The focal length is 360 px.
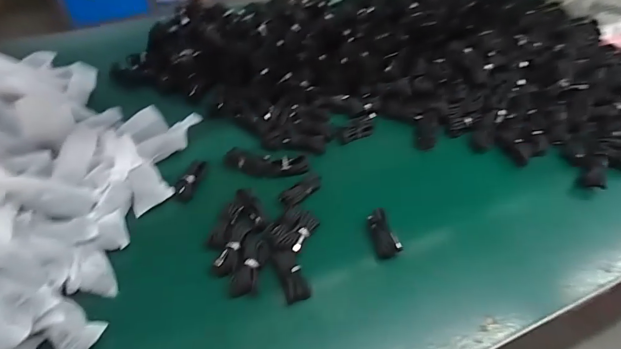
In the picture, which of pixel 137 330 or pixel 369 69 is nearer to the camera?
pixel 137 330

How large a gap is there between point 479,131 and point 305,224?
0.397 m

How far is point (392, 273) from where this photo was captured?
769mm

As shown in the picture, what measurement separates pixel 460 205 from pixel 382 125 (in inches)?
8.78

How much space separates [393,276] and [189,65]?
0.614 meters

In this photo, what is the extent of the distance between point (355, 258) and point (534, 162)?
1.291ft

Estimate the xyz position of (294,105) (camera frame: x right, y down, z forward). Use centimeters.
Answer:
(-3.2, -13.8, 71.8)

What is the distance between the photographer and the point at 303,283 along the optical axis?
48.6cm

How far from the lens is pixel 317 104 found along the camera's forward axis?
2.339 ft

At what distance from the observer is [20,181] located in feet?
1.715

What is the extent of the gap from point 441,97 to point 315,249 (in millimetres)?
403

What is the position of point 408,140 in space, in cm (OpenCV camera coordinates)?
(20.1, -6.9, 74.0)

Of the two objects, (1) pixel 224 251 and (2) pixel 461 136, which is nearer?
(1) pixel 224 251

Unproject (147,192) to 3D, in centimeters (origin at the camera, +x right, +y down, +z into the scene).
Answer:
(-26.4, 2.9, 58.5)

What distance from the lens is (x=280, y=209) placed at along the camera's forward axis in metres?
0.604

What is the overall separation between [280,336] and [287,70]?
0.542 metres

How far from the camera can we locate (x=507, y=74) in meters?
0.752

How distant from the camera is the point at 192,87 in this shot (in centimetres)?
74.0

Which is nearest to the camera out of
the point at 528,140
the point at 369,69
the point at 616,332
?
the point at 528,140

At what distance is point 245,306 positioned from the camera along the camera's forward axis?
0.701 meters

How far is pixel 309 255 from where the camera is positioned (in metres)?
0.777

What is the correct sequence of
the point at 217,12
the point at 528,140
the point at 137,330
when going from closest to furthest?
the point at 137,330, the point at 528,140, the point at 217,12

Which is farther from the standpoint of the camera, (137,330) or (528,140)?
(528,140)
